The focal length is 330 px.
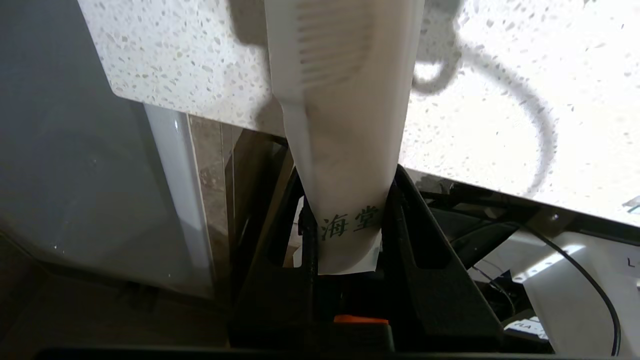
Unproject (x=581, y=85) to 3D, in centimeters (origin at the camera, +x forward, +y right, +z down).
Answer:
(18.2, 14.7, -5.6)

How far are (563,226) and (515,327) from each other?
0.259 meters

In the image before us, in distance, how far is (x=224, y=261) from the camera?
0.932 m

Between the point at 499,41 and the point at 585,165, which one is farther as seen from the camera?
the point at 585,165

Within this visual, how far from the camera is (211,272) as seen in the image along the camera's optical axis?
3.209ft

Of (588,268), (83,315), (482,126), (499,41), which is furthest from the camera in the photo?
(83,315)

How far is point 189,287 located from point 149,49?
1.037 meters

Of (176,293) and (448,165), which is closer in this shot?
(448,165)

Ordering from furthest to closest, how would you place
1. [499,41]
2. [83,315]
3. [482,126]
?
[83,315], [482,126], [499,41]

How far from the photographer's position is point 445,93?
0.657ft

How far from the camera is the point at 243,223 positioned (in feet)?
3.427

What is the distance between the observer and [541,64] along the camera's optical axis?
177 mm

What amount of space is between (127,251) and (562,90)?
119.0 centimetres

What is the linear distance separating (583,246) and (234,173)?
26.51 inches

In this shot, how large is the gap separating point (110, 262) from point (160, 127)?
76.2 centimetres

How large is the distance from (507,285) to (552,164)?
0.350m

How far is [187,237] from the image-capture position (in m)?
0.855

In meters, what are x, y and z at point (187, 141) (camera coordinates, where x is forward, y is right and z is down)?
(0.636, -0.260, -0.083)

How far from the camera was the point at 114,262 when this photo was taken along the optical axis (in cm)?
109.6

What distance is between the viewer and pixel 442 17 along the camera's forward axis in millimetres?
167

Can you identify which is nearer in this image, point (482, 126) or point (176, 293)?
point (482, 126)

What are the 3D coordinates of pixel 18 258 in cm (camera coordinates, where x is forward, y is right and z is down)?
(107.9, -100.8, 24.8)

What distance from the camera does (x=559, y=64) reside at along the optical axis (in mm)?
175
